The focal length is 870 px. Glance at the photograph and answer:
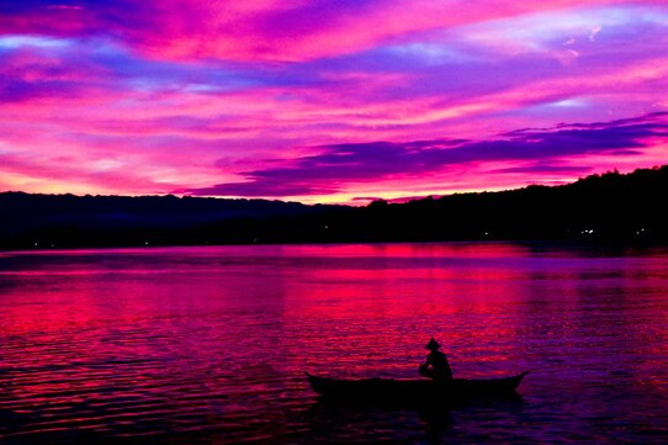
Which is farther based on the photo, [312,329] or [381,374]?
[312,329]

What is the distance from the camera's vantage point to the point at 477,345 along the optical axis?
2002 inches

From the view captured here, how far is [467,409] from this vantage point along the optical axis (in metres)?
31.3

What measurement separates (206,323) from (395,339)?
17.6 metres

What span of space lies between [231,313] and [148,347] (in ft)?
74.3

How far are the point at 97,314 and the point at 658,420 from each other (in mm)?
54495

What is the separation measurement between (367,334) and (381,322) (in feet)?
26.3

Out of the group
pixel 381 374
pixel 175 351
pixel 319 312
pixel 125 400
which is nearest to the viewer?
pixel 125 400

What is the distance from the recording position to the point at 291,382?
3818 centimetres

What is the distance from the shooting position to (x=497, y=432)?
28.3 metres

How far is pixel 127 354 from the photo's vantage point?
48.3 m

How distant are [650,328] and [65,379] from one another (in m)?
37.2

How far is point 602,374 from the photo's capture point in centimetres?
3945

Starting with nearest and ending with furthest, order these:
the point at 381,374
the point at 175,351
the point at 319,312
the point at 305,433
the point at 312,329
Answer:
the point at 305,433 < the point at 381,374 < the point at 175,351 < the point at 312,329 < the point at 319,312

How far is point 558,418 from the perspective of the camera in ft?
99.1

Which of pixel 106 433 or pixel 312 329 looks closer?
pixel 106 433

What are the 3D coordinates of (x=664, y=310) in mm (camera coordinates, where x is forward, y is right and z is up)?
(69907, 26399, -6983)

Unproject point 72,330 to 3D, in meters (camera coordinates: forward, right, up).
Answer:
(61.55, -18.65, -7.73)

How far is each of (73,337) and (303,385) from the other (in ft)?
84.3

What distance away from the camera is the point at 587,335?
176 ft

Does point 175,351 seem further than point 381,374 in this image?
Yes

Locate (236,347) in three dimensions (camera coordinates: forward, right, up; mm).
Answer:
(51140, -5775, -7338)

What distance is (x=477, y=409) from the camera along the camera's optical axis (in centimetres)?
3137
